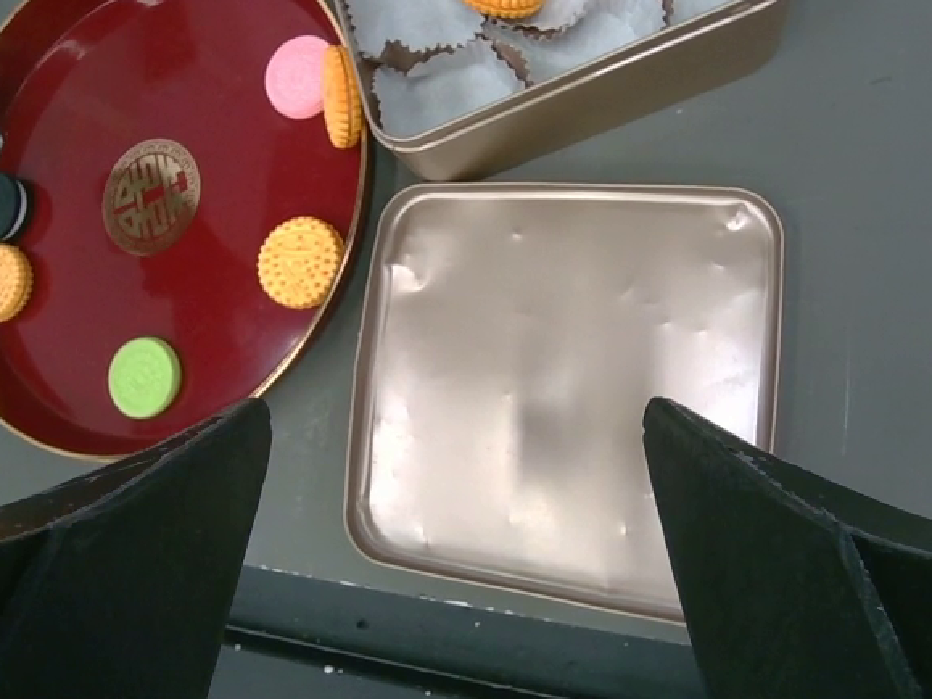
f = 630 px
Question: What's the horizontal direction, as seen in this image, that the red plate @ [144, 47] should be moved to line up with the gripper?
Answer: right

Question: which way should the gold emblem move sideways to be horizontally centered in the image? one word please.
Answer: right

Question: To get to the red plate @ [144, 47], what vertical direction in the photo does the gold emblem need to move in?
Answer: up

